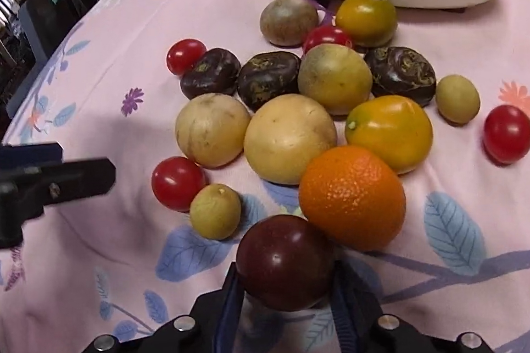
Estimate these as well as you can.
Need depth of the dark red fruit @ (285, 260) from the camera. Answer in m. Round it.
Roughly 0.10 meters
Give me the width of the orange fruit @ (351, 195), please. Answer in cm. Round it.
Roughly 4 centimeters
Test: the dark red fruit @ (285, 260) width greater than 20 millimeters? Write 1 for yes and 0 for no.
1
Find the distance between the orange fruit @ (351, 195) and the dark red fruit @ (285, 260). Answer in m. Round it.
Roughly 0.03 meters
